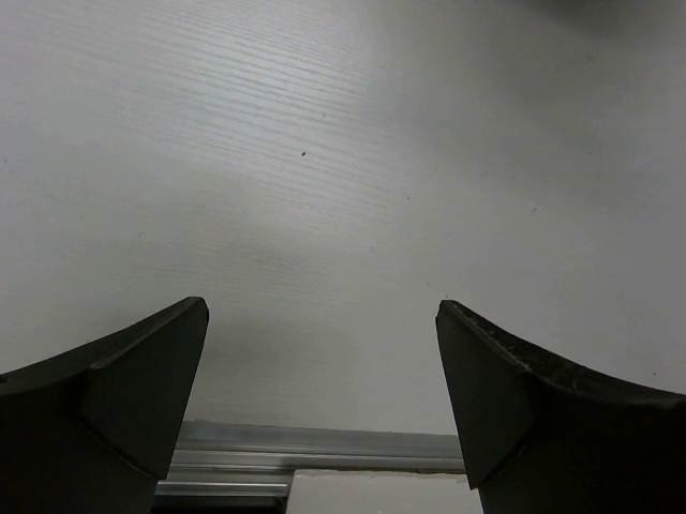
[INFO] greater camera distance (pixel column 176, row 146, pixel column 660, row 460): pixel column 176, row 146
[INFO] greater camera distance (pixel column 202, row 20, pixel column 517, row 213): pixel column 517, row 213
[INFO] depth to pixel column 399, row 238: 291 millimetres
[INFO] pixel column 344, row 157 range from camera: 272 millimetres
